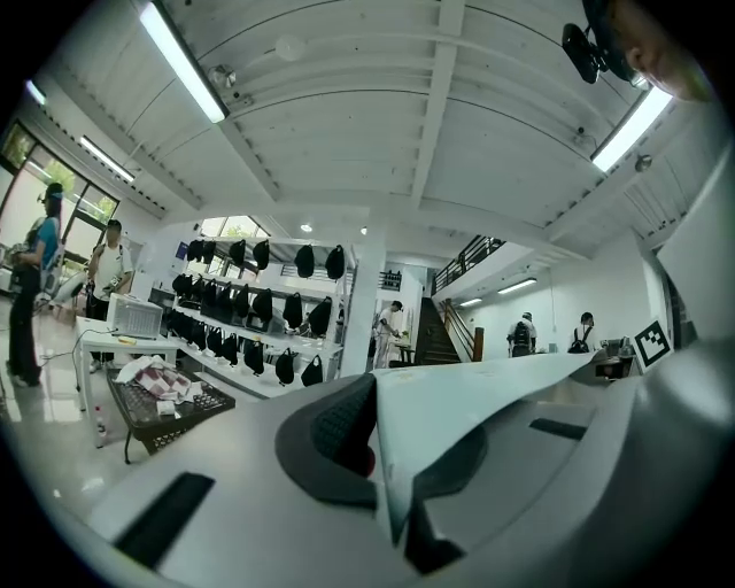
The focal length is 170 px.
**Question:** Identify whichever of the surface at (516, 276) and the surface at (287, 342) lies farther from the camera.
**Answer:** surface at (516, 276)

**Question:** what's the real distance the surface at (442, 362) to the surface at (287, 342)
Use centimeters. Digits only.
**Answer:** 369

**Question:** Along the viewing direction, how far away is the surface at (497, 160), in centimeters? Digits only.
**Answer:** 118

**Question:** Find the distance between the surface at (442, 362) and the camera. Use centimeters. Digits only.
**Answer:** 376

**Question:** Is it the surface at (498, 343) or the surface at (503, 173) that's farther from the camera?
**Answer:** surface at (498, 343)

